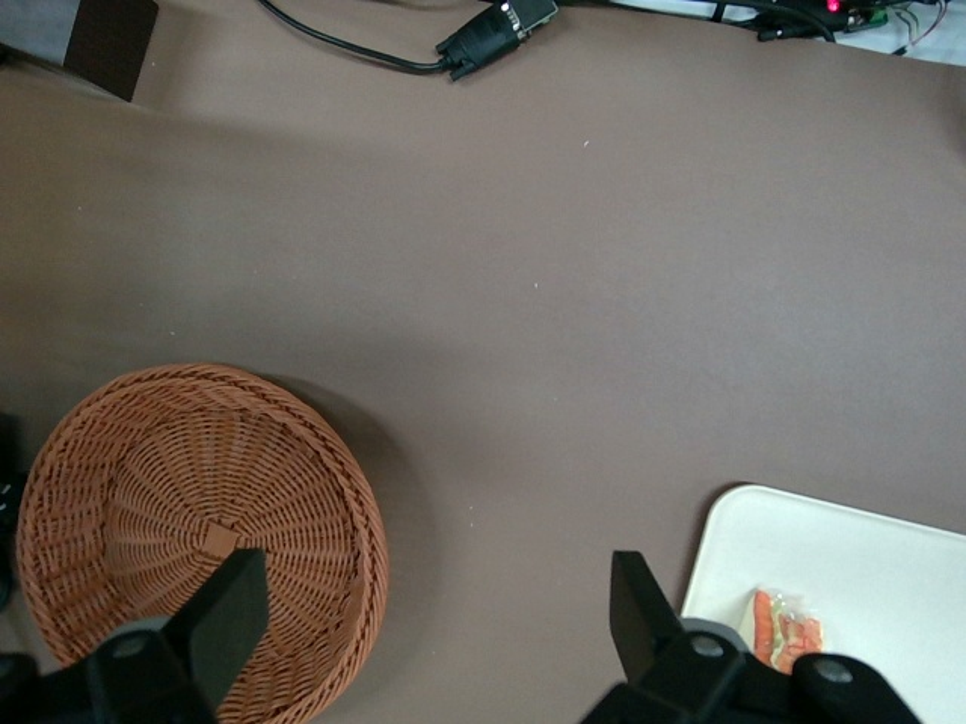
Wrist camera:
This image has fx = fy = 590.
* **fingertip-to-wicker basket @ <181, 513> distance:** 39.1 cm.
